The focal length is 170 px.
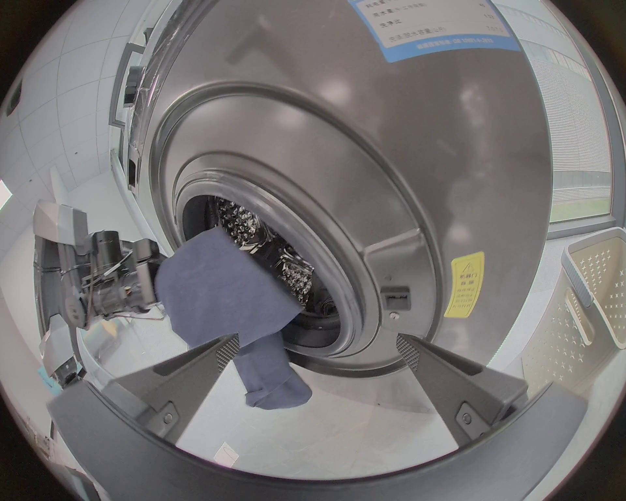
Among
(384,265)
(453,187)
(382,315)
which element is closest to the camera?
(453,187)

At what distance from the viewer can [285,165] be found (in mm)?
101

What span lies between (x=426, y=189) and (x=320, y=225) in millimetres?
70

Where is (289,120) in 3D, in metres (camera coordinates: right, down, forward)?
(-0.013, -0.072, 0.079)

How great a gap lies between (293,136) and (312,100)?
0.02 meters

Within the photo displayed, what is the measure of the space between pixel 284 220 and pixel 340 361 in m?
0.24

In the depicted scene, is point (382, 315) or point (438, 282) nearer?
point (438, 282)

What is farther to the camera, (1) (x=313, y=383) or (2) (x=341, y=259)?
(1) (x=313, y=383)

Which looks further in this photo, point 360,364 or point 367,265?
point 360,364

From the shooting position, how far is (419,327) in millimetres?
122

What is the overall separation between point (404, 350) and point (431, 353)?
25 mm

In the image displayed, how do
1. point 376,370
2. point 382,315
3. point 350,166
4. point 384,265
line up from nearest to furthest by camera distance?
point 350,166 → point 384,265 → point 382,315 → point 376,370

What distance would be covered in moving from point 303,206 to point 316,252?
0.04 m

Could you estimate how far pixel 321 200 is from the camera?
0.344 ft

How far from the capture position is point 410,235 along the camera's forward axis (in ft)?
0.29

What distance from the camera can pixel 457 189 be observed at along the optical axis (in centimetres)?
6.0

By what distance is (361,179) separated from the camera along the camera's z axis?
0.08 m

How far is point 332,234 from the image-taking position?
11.6 centimetres

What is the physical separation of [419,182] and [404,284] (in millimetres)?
70

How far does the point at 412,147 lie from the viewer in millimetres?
61

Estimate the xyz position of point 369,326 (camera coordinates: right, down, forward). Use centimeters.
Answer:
(5.5, 7.4, 15.3)

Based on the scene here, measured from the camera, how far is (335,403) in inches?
15.80

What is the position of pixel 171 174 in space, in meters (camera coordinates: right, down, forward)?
(-0.187, -0.100, 0.170)
